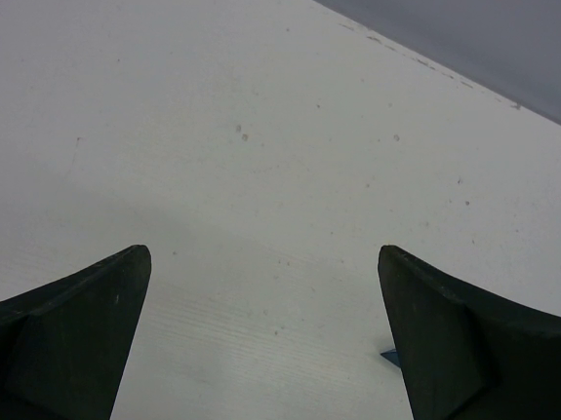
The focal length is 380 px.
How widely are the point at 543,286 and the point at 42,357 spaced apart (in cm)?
48.4

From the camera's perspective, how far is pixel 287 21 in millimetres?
453

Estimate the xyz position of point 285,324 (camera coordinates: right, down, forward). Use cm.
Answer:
(0.4, 9.2, 30.6)

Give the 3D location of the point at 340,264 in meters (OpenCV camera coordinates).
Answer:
(0.054, 0.049, 0.344)

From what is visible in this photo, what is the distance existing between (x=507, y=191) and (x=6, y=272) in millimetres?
511

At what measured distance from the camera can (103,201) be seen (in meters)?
0.298

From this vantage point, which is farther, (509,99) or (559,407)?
(509,99)

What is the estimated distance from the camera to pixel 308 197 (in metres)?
0.361

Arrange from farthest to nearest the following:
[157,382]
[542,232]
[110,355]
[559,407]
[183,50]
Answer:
[542,232] > [183,50] > [157,382] > [110,355] > [559,407]

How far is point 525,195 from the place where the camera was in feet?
1.534

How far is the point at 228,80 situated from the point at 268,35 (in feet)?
0.297

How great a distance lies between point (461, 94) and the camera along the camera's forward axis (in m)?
0.509

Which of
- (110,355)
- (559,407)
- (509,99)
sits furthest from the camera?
(509,99)

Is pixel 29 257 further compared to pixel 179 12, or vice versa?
pixel 179 12

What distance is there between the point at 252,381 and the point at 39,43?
341 mm

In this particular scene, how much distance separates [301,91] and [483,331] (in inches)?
14.65

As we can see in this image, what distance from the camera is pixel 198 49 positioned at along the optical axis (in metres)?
0.391

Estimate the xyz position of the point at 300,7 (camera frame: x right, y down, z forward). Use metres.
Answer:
(0.024, -0.253, 0.471)

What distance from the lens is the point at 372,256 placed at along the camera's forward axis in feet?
1.175

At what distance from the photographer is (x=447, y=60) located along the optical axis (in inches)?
20.59

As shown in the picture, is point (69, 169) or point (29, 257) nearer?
point (29, 257)

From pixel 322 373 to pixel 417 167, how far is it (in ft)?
0.815

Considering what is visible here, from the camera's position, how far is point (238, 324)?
0.963 feet
